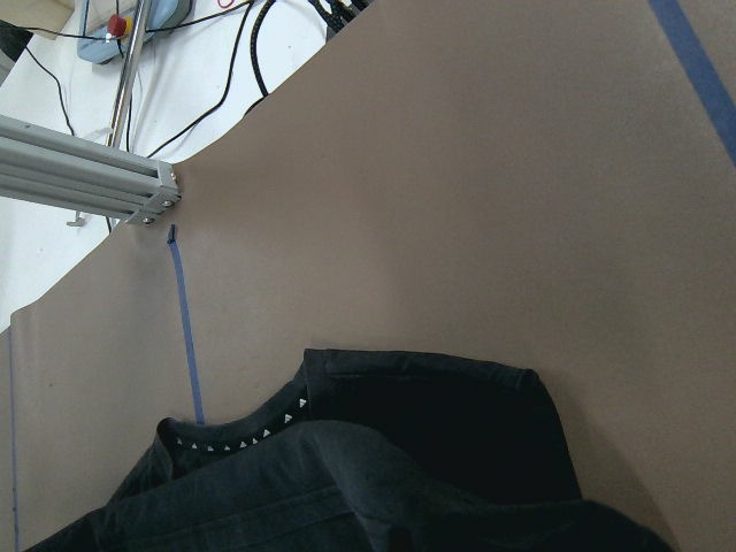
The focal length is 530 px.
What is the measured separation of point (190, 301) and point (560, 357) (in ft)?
1.047

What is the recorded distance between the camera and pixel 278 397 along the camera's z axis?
1.224ft

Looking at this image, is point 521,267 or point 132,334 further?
point 132,334

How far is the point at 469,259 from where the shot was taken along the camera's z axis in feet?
0.977

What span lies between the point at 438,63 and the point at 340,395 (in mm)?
213

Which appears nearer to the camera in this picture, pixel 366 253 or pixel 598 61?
pixel 598 61

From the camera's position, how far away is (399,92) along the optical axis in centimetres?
34.3

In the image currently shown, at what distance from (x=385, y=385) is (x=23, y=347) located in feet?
1.910

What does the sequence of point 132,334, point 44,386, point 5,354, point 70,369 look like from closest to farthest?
point 132,334, point 70,369, point 44,386, point 5,354

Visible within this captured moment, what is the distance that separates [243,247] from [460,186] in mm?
194

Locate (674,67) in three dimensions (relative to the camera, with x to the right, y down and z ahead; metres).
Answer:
(0.140, -0.095, 0.244)

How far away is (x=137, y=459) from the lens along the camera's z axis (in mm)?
486

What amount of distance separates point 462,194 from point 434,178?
2.3 centimetres

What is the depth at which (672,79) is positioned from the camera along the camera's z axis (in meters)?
0.244

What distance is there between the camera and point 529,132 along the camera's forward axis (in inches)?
11.19

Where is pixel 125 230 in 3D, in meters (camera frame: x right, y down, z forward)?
(-0.247, -0.044, 0.539)

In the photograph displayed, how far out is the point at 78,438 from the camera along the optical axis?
1.842 ft

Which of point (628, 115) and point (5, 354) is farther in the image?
point (5, 354)

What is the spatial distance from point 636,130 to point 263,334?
0.276m

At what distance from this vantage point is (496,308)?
28.4 cm

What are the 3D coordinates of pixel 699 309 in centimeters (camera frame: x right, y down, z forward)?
(14.1, 1.5, 22.7)

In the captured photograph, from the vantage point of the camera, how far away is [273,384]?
38.5cm

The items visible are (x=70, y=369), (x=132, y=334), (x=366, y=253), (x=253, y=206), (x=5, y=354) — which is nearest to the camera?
(x=366, y=253)
